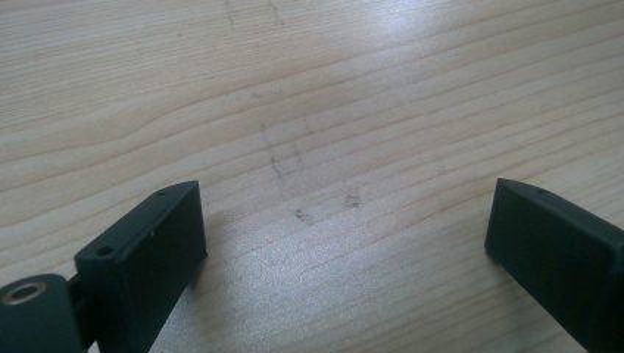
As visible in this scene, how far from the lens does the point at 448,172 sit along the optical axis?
0.374 feet

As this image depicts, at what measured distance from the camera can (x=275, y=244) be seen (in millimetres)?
103

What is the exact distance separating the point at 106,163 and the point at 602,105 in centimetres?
19.3

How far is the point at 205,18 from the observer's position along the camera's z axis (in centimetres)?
14.8

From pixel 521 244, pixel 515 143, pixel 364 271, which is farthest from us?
pixel 515 143

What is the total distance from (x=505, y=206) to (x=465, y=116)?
0.176ft

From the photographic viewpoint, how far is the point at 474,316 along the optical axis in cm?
9.3

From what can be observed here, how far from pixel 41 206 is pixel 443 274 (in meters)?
0.134

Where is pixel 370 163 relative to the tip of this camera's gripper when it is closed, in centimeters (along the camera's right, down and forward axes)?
(1.1, -1.2, 0.2)

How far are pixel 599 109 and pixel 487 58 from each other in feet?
0.155

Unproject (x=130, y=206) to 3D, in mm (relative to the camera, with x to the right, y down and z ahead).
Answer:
(-62, 10, 108)

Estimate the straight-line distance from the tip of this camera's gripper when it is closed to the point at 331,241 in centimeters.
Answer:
1.7

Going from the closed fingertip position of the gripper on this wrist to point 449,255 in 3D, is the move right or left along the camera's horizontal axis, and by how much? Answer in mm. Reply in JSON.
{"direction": "right", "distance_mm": 34}

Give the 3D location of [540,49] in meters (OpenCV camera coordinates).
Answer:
(0.102, -0.057, 0.141)

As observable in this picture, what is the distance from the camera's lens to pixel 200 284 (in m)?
0.097

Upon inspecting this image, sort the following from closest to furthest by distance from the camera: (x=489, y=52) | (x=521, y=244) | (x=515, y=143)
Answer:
(x=521, y=244) < (x=515, y=143) < (x=489, y=52)

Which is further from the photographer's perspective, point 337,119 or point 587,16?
point 587,16

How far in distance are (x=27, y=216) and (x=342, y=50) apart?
132mm

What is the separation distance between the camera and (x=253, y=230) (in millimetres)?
105

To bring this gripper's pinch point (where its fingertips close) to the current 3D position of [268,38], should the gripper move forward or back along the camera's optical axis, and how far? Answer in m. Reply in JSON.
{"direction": "forward", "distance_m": 0.029}

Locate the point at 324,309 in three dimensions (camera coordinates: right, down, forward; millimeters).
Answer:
(4, 39, 94)

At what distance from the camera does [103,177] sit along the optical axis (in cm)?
11.2

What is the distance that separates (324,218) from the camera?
0.106 m

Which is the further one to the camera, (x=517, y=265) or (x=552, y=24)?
(x=552, y=24)

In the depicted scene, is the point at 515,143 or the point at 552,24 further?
the point at 552,24

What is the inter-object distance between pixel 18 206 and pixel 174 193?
0.233 ft

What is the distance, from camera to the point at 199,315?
0.307ft
